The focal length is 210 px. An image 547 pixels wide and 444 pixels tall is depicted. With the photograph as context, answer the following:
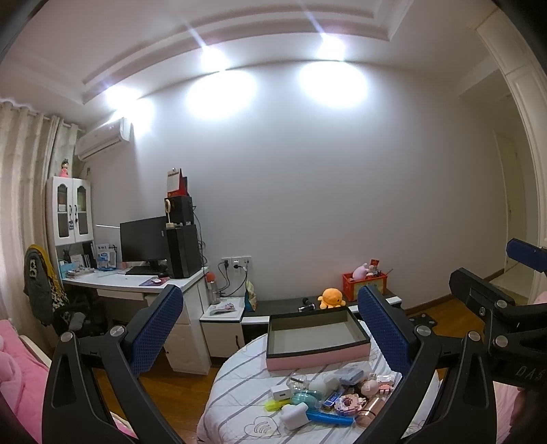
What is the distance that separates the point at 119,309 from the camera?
6.033 ft

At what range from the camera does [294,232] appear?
1.618m

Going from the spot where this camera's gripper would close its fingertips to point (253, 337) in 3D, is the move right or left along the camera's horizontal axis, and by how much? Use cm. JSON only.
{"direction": "left", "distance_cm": 10.4}

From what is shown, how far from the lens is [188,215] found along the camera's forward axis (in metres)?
1.475

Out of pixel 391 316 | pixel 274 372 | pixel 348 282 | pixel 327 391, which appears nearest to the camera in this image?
pixel 391 316

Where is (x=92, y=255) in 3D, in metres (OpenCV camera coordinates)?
(-1.972, 0.342, 1.737)

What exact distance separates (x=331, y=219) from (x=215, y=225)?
92.1 cm

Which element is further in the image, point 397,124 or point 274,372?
point 397,124

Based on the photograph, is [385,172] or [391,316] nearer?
[391,316]

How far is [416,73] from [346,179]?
5.583 ft

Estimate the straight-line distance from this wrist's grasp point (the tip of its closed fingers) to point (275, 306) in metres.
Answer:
1.497

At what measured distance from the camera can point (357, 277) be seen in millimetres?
1439

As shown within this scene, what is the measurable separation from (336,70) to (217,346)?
2.563 metres

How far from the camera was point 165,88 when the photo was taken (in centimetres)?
164.3

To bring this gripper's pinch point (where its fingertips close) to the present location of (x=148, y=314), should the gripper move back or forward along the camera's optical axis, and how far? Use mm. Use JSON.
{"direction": "back", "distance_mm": 53}

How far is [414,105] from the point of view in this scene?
1482mm

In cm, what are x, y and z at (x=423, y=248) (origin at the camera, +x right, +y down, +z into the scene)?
(143.5, 21.4, 154.8)

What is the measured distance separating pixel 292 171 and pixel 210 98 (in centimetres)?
103.3

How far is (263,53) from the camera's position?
141.5 cm

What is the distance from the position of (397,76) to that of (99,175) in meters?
3.393

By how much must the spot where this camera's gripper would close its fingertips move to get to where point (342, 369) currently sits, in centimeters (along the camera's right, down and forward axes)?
(16.9, 29.3, 24.2)

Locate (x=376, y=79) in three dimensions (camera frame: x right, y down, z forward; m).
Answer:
(1.070, -1.431, 1.497)

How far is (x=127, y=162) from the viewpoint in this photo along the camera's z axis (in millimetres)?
1699

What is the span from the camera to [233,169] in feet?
5.341

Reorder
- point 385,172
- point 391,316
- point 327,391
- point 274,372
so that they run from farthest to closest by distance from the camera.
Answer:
point 385,172 → point 274,372 → point 327,391 → point 391,316

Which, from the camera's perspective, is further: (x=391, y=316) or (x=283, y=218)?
(x=283, y=218)

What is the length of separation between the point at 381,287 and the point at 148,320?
1.638 metres
